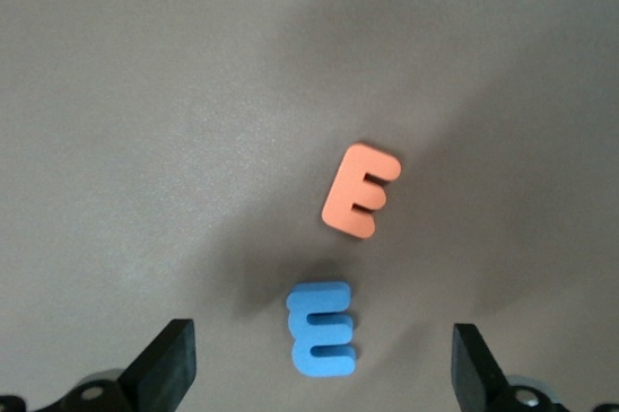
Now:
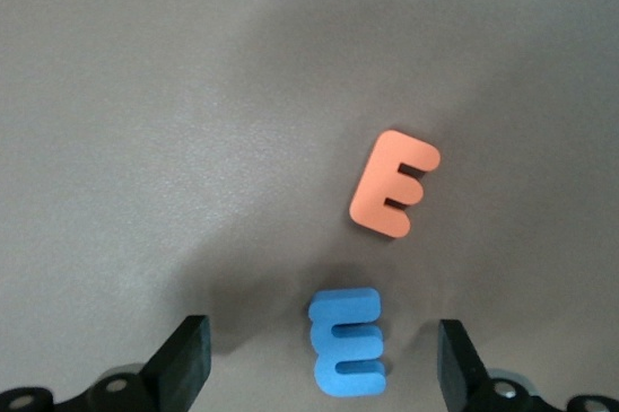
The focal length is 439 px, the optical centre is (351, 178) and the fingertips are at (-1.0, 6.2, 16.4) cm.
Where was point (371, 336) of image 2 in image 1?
[342, 324]
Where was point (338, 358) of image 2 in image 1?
[313, 343]
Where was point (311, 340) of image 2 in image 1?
[289, 327]
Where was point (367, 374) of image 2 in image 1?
[339, 357]
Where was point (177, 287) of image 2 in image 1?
[173, 278]
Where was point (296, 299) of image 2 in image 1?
[276, 291]
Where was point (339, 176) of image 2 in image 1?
[314, 183]
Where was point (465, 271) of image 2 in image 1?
[428, 267]
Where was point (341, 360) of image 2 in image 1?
[316, 345]
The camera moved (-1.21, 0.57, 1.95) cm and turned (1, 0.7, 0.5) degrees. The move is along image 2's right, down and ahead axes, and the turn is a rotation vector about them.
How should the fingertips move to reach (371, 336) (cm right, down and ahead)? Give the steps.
In image 1: (342, 324)
Lens distortion: small
Without the rotation = (342, 324) rotated by (-1, -0.7, -0.5) degrees = (338, 333)
Shift in x = 338 − 371 = -33 px
Pixels from centre = 338 − 351 = -13 px
Depth = (focal length × move right − pixels from centre × move ahead) ÷ shift = (439 × (-1.21) − (-13) × 1.95) ÷ (-33) = (-531.19 − (-25.35)) ÷ (-33) = -505.84 ÷ (-33) = 15.3 cm
Right of the camera = (x − centre x) × depth ÷ focal length = (371 − 351) × 15.3 ÷ 439 = 0.7 cm
Down from the camera = (y − centre y) × depth ÷ focal length = (336 − 178) × 15.3 ÷ 439 = 5.5 cm
Offset = (right, down, depth) − fingertips = (0.7, 5.5, 15.3) − (-1.0, 6.2, 16.4) = (1.7, -0.7, -1.1) cm
Between the fingers? yes
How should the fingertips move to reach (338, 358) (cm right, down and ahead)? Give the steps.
In image 1: (313, 343)
Lens distortion: small
Without the rotation = (313, 343) rotated by (-1, -0.7, -0.5) degrees = (309, 352)
Shift in x = 309 − 338 = -29 px
Pixels from centre = 309 − 351 = -42 px
Depth = (focal length × move right − pixels from centre × move ahead) ÷ shift = (439 × (-1.21) − (-42) × 1.95) ÷ (-29) = (-531.19 − (-81.9)) ÷ (-29) = -449.29 ÷ (-29) = 15.5 cm
Right of the camera = (x − centre x) × depth ÷ focal length = (338 − 351) × 15.5 ÷ 439 = -0.5 cm
Down from the camera = (y − centre y) × depth ÷ focal length = (358 − 178) × 15.5 ÷ 439 = 6.4 cm
Offset = (right, down, depth) − fingertips = (-0.5, 6.4, 15.5) − (-1.0, 6.2, 16.4) = (0.5, 0.2, -0.9) cm
Between the fingers? yes
